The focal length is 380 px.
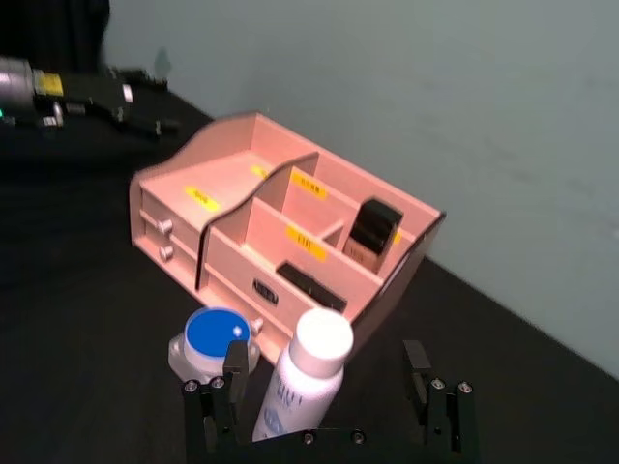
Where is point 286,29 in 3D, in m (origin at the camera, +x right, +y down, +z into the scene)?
(-0.033, -0.336, 0.626)

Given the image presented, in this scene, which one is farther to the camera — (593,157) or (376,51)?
(376,51)

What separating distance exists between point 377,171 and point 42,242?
1.513 feet

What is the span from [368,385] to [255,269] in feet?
0.522

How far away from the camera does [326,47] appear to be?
1.941 feet

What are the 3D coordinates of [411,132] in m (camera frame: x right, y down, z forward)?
(0.152, -0.144, 0.552)

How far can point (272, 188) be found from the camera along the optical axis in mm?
417

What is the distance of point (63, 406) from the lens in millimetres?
291

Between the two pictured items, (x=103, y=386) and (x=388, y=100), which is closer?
(x=103, y=386)

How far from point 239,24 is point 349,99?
0.268 metres

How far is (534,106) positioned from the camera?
44.7 cm

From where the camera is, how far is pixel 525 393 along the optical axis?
1.350 ft

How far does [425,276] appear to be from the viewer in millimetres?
536

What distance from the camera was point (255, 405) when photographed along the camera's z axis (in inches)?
13.02

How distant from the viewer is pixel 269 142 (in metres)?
0.505

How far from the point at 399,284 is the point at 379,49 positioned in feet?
1.141

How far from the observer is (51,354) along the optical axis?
0.320 m

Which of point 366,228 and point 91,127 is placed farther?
point 91,127

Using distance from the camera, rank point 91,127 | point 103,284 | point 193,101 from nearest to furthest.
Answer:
point 103,284
point 91,127
point 193,101

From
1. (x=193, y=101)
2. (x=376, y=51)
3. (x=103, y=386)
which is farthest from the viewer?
(x=193, y=101)

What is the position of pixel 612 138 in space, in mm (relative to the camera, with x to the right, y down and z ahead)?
(333, -102, 411)

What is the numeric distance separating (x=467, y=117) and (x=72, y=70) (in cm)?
96.5

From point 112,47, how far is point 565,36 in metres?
0.999
